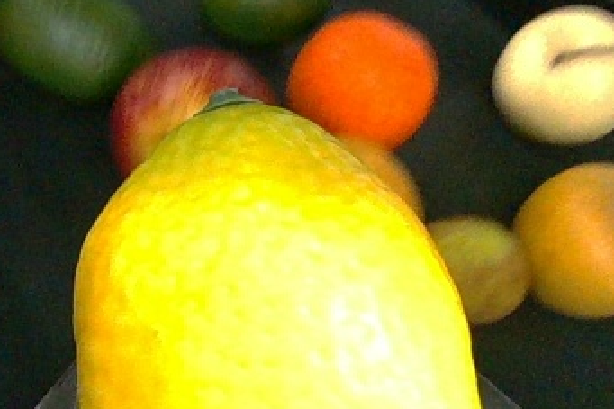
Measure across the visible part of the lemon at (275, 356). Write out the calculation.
True span ≈ 4.4 cm
Endpoints: (76, 356), (470, 356)
Span in the image = 470 − 76 = 394 px
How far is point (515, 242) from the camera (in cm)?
38.8
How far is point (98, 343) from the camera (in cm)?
7.8
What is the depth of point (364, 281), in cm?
7.4
